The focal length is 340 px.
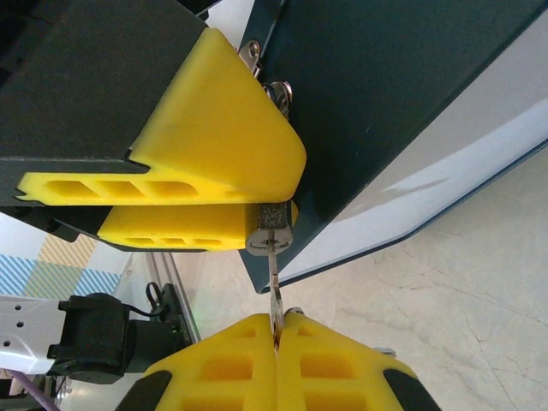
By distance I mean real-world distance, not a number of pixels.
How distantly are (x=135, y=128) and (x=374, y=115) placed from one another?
5.6 centimetres

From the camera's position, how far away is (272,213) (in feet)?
0.27

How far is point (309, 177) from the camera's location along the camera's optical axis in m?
0.11

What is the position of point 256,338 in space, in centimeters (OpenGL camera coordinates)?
(-0.3, -3.0, -7.6)

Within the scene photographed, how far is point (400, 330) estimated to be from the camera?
226 mm

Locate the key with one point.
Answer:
[273, 295]

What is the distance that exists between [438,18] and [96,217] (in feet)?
0.36

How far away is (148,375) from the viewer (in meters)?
0.06

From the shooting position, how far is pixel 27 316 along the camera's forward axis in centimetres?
33.3

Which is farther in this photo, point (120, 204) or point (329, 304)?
point (329, 304)

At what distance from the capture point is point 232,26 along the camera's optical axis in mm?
574

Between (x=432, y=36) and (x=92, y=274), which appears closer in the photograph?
(x=432, y=36)

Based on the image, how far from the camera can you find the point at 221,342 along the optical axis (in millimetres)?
74

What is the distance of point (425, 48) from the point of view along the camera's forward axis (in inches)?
2.81

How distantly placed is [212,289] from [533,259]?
13.20 inches

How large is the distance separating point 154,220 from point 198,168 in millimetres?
52

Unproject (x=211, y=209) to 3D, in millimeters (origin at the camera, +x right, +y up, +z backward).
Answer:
(-19, -1, -112)

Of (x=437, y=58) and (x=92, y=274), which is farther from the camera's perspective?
(x=92, y=274)
